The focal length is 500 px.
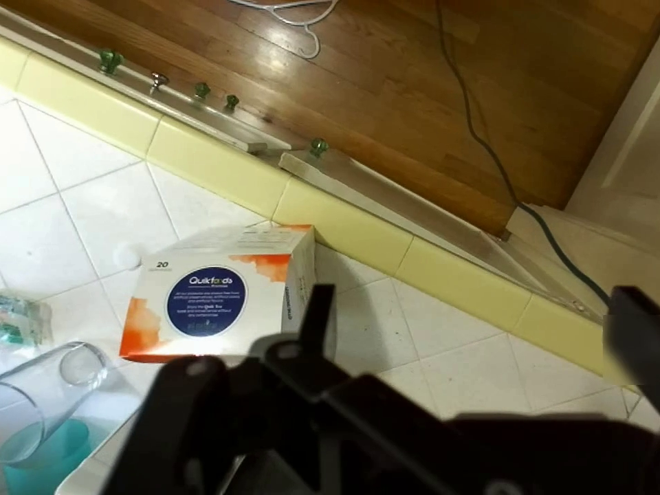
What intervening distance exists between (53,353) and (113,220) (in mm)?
162

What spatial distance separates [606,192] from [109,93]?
114.4 centimetres

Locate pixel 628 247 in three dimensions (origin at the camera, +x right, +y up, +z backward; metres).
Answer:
(0.479, -0.001, -0.773)

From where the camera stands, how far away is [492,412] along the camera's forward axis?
0.60m

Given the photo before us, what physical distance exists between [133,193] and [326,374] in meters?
0.54

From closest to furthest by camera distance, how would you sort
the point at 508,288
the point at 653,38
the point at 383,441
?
the point at 383,441 → the point at 508,288 → the point at 653,38

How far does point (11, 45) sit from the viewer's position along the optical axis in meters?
0.58

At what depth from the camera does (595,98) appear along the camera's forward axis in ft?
4.54

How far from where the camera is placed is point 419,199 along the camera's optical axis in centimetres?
136.9

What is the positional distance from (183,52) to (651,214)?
125.4 cm

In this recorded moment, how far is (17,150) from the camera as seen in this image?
1.969 feet

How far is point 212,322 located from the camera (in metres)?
0.42

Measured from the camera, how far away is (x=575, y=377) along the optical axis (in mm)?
584

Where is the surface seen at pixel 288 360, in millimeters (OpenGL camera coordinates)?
(-9, -25, -113)

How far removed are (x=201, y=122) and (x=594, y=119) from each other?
118.6 centimetres

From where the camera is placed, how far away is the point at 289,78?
1.44 m

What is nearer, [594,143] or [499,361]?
[499,361]

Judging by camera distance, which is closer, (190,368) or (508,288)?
(190,368)

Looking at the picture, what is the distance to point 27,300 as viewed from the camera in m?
0.64

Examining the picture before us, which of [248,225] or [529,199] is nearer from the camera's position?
[248,225]

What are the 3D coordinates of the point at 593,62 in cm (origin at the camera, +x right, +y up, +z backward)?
(74.3, 52.3, -136.6)

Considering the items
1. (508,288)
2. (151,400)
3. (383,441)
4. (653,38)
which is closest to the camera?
(383,441)

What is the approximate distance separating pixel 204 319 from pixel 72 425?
33.6 cm
